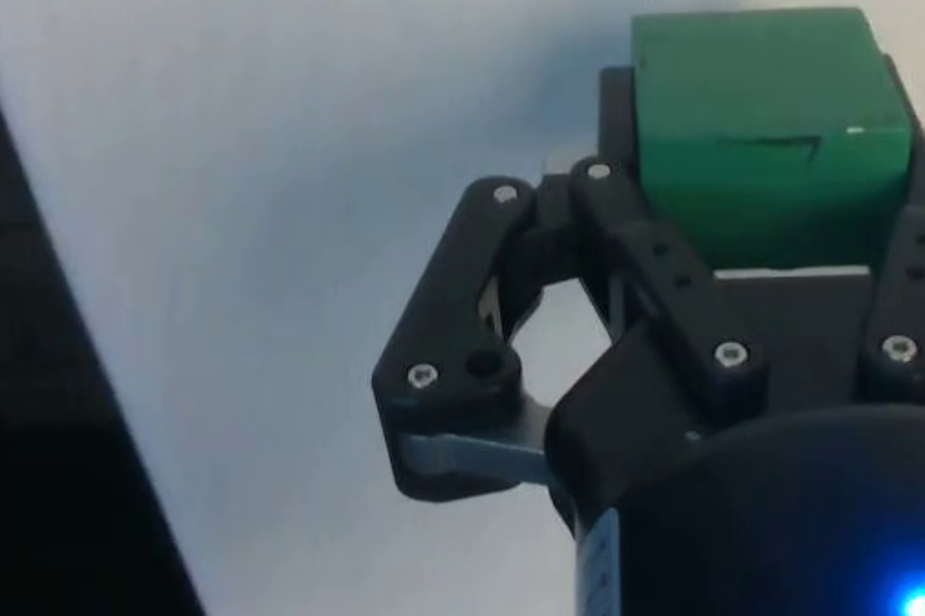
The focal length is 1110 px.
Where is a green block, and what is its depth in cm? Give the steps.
Location: (770, 175)
Endpoints: (640, 144), (911, 133)
Apparent size = sqrt((911 - 640)^2 + (144 - 133)^2) = 271 px
Physical size ≈ 4.3 cm
Distance from the camera = focal length * physical size / apparent size = 1110 * 4.3 / 271 = 17.6 cm
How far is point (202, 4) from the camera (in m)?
0.275
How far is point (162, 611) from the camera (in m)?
1.330
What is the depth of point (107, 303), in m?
0.331
